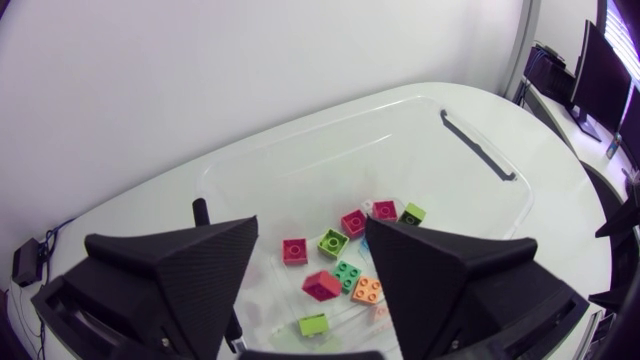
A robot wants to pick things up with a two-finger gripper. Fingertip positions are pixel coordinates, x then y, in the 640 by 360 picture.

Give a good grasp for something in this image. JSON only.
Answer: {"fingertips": [[310, 308], [319, 341]]}

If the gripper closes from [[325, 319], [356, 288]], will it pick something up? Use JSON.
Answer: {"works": false, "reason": "slips"}

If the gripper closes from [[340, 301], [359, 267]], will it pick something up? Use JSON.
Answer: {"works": false, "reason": "slips"}

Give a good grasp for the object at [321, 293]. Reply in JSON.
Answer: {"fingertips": [[310, 306], [334, 270]]}

